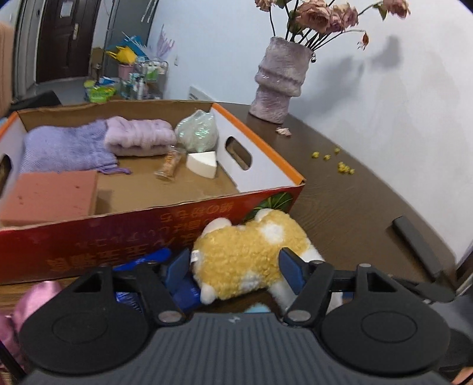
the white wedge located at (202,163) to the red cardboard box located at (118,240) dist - 17 centimetres.
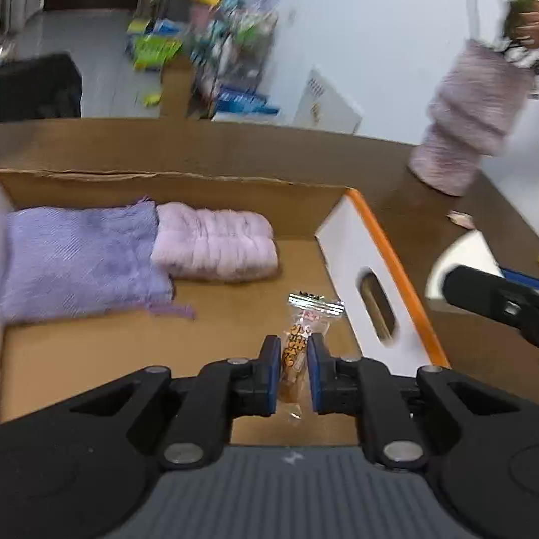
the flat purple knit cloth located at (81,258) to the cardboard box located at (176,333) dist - 9 centimetres.
